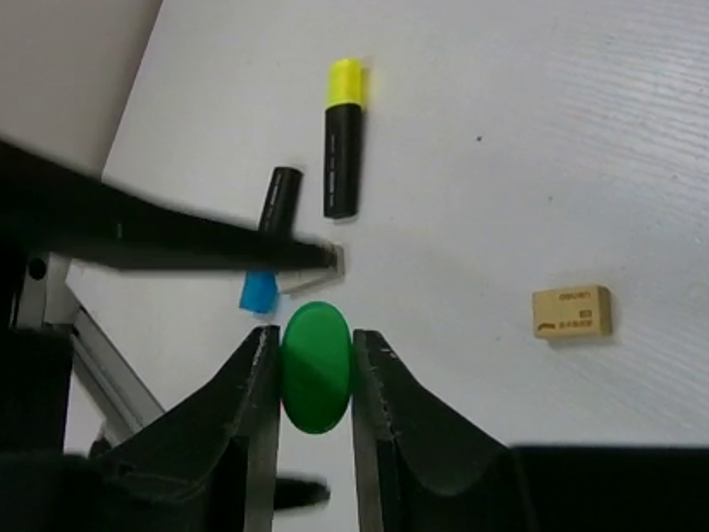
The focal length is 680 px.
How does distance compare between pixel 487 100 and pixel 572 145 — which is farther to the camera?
pixel 487 100

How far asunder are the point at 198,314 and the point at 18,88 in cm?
31.7

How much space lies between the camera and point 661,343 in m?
0.29

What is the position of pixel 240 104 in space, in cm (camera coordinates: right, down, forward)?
(-9.3, -13.2, 54.5)

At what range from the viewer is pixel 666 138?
30.6 centimetres

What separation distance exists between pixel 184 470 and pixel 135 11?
71.3 cm

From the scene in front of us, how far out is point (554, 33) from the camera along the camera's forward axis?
13.93 inches

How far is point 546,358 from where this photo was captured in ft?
1.08

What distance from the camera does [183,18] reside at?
643mm

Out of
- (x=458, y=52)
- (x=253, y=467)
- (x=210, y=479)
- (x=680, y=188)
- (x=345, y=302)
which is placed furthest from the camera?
(x=345, y=302)

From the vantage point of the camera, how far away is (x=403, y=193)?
1.337 feet

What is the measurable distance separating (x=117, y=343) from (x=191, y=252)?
0.49 m

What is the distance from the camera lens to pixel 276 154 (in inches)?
19.68

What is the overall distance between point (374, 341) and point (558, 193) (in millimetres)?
232

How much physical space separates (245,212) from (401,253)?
16.4 centimetres

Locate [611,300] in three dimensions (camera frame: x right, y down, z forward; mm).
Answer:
(115, 15, 312)

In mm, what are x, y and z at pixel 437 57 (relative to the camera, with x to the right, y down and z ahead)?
(50, -125, 407)

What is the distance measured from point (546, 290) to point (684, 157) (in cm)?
8.5

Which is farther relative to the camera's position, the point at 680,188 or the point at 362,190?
the point at 362,190

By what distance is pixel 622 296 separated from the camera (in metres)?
0.31

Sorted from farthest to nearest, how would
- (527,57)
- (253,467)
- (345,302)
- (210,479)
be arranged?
(345,302)
(527,57)
(253,467)
(210,479)

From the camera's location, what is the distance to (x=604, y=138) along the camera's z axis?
0.33 meters
